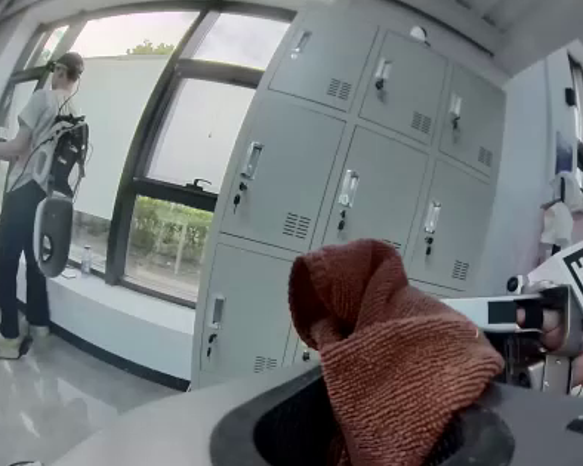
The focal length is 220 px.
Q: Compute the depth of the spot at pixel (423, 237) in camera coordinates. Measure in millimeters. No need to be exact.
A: 632
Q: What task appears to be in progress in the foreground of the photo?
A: A piece of fabric appears to be being handled by a gripper, although the purpose is not clear.
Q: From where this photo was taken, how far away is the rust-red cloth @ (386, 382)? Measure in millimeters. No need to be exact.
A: 60
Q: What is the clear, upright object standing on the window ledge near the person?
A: A plastic bottle
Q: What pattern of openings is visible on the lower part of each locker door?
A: Each door has a group of short, horizontal ventilation slots.
